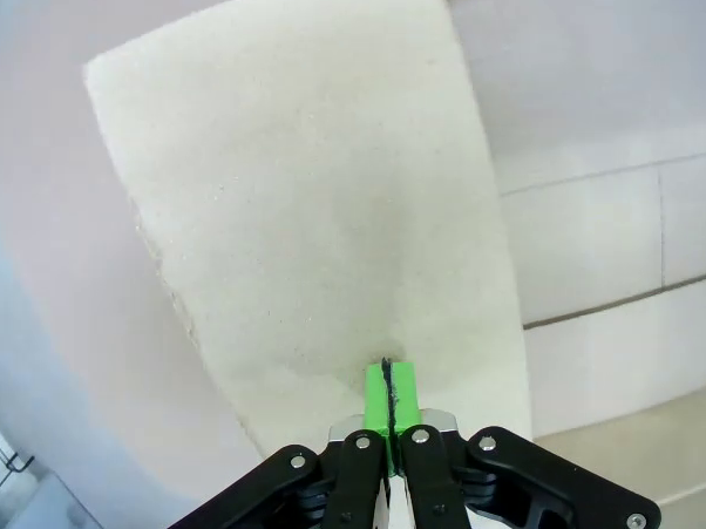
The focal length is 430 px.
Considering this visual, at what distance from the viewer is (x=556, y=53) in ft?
0.687

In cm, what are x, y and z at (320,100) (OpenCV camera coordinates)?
(-1.0, -5.0, 12.2)

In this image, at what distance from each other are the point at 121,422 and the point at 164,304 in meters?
0.215

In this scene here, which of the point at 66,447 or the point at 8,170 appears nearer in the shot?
the point at 8,170

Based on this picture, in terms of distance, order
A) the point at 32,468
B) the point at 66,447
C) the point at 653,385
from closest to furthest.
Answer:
the point at 653,385, the point at 66,447, the point at 32,468

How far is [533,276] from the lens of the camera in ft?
0.878

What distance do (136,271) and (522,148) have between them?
1.018 ft

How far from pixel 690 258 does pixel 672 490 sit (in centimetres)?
17.4

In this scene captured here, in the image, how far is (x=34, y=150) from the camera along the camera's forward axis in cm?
30.2

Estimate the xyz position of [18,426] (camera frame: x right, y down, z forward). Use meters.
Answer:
(-2.449, 1.192, 2.247)

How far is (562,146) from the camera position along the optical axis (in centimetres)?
23.1

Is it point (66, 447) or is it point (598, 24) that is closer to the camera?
point (598, 24)

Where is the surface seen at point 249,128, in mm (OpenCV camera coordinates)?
(-33, -43, 127)

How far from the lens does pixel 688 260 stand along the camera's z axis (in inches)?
9.41

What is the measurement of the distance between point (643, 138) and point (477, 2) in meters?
0.133

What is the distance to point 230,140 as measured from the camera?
0.128 m

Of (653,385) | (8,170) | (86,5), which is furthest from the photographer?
(8,170)

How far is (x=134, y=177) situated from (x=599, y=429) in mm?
377

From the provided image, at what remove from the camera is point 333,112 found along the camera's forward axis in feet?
0.404

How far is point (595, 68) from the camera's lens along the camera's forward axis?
0.207m

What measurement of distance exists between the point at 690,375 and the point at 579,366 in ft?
0.388

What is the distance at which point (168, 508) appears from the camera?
212.0cm

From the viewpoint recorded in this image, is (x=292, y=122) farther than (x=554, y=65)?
No
